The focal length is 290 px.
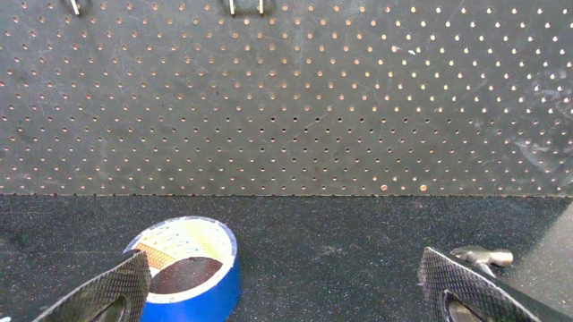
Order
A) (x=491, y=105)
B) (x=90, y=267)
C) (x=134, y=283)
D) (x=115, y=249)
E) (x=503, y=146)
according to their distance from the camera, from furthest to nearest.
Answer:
(x=503, y=146)
(x=491, y=105)
(x=115, y=249)
(x=90, y=267)
(x=134, y=283)

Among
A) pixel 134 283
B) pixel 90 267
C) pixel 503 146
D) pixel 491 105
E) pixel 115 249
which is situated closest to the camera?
pixel 134 283

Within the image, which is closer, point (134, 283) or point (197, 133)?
point (134, 283)

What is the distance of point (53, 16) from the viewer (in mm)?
291

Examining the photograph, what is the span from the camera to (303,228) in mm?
331

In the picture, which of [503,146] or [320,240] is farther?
[503,146]

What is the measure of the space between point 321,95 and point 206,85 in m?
0.127

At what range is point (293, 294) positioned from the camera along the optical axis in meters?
0.258

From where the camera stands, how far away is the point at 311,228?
1.085ft

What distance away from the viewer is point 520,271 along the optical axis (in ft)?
0.926

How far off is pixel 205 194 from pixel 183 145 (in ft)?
0.235

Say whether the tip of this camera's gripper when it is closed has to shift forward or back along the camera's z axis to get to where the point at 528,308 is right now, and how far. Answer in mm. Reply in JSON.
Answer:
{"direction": "back", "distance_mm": 38}

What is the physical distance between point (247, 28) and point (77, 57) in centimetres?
18.4

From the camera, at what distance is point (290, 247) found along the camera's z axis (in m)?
0.307

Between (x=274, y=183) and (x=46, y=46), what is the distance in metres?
0.287

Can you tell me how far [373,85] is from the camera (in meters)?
0.321

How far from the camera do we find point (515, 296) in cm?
6.5

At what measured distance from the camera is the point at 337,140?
0.350m

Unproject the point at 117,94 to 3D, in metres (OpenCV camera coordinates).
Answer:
(-0.186, -0.078, 0.325)

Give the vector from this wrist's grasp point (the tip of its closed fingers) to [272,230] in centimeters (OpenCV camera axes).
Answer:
(-1.4, 4.4, 22.8)

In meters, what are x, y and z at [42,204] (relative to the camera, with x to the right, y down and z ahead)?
(-0.305, 0.051, 0.367)

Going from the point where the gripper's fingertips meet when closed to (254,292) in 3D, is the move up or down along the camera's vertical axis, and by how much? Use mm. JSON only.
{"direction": "down", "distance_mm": 84}

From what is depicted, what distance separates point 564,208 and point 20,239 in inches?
25.10

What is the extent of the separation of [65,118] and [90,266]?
0.575 ft

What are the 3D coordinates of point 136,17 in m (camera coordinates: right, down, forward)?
(-0.148, -0.147, 0.291)

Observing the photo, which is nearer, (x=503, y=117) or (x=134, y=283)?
(x=134, y=283)

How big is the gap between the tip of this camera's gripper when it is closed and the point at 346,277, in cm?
19.9
